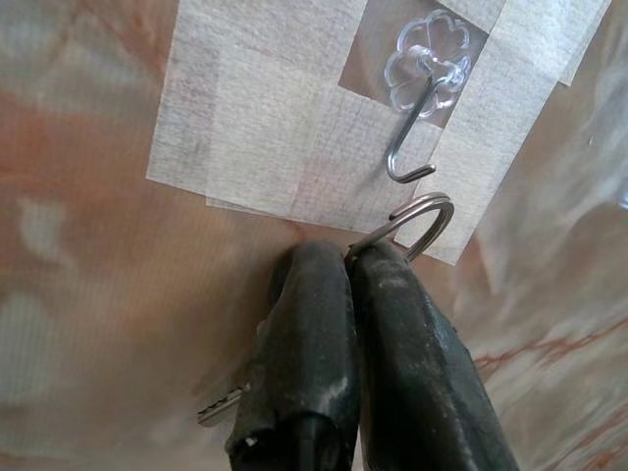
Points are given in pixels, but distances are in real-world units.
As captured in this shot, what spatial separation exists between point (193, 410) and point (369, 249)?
7.2cm

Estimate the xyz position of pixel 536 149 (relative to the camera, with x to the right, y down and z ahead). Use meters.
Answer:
(0.069, -0.025, 0.122)

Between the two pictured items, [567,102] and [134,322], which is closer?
[134,322]

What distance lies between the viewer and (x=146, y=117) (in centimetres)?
7.4

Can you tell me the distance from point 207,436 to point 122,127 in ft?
0.34

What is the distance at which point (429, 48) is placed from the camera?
9.0 cm

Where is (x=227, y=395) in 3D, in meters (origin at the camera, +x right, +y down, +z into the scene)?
(-0.027, 0.051, 0.122)

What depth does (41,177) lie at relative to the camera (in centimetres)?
7.1

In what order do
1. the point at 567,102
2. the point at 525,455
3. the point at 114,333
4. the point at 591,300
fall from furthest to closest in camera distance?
the point at 525,455, the point at 591,300, the point at 567,102, the point at 114,333

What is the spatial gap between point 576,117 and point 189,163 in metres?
0.12

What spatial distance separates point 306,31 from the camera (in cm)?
7.8

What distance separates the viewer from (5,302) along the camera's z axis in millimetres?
80

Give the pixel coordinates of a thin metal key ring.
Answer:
(423, 218)

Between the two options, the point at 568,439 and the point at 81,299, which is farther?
the point at 568,439

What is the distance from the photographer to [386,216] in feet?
0.36

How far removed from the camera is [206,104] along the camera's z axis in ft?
0.25

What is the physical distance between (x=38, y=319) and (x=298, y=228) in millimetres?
61

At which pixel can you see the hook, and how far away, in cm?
(405,130), 9.8 cm

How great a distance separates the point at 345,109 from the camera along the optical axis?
9.0 centimetres
